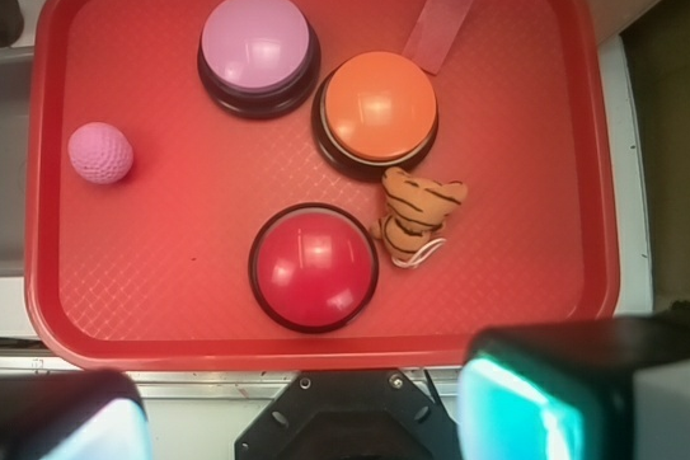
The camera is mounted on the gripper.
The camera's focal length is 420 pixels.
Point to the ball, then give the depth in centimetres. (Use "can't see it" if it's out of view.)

(101, 151), 27 cm

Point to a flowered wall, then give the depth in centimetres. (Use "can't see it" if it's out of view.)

can't see it

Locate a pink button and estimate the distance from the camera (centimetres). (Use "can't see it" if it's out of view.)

(256, 52), 27 cm

